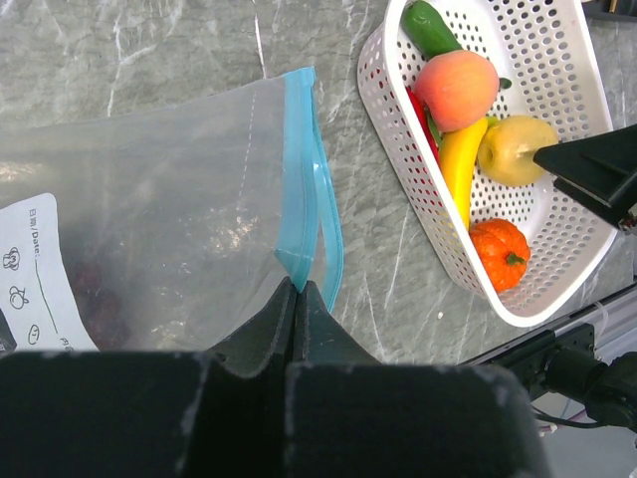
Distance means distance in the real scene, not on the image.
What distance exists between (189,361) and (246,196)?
31.2 cm

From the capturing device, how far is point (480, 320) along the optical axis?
48.7 centimetres

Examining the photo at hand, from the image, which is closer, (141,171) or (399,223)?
(141,171)

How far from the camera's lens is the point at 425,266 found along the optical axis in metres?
0.436

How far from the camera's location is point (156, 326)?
317 mm

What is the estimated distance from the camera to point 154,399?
0.102 ft

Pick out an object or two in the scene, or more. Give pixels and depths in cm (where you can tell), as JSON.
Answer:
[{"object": "white label", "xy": [35, 274], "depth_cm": 17.7}, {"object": "teal zipper", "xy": [304, 179]}]

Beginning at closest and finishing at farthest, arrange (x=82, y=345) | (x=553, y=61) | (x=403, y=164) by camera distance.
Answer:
(x=82, y=345) < (x=403, y=164) < (x=553, y=61)

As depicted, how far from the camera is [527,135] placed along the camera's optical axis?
15.27 inches

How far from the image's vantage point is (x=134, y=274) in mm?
306

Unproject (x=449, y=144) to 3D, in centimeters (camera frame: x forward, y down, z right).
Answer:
(39.3, -9.8, 13.4)

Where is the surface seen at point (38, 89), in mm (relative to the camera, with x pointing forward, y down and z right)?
(265, -105, -192)

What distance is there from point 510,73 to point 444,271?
24.3 cm

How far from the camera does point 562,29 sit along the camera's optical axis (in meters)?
0.386

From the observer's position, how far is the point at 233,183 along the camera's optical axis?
13.06 inches

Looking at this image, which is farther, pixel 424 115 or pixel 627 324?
pixel 627 324

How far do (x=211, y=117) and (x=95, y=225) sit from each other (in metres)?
0.123

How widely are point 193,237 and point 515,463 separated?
317mm
